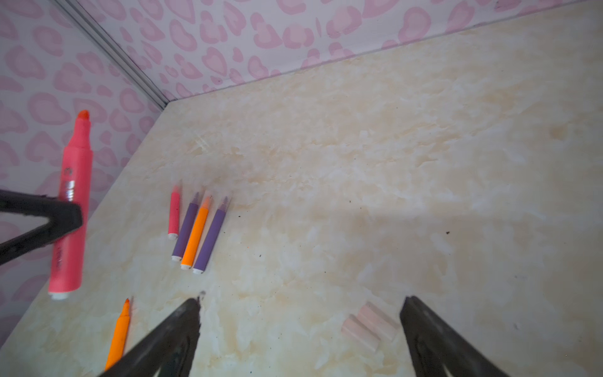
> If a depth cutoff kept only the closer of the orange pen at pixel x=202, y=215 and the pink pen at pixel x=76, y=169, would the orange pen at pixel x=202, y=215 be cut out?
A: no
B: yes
B
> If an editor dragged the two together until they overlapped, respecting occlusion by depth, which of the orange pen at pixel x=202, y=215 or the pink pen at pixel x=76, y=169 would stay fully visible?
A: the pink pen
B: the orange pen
A
